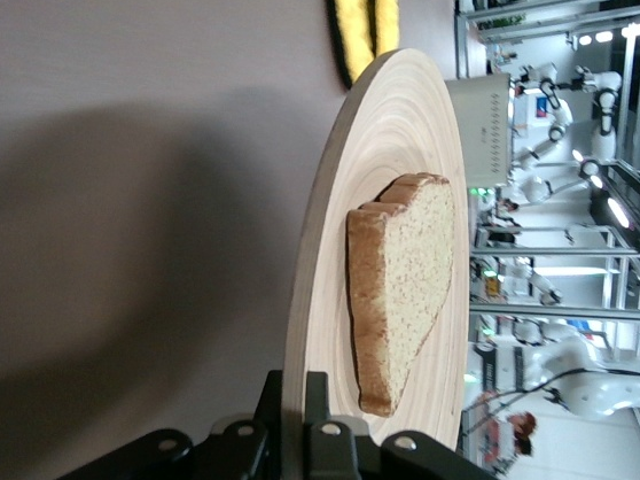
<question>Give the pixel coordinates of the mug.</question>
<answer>This photo doesn't show any mug.</answer>
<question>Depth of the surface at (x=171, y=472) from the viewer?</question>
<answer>10.6 centimetres or so.</answer>
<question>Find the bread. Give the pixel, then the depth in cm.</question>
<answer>(x=399, y=287), 22.6 centimetres</answer>
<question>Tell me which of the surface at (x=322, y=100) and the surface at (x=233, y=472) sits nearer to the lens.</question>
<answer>That would be the surface at (x=233, y=472).</answer>
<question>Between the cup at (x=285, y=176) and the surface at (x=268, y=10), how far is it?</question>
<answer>This photo doesn't show any cup.</answer>
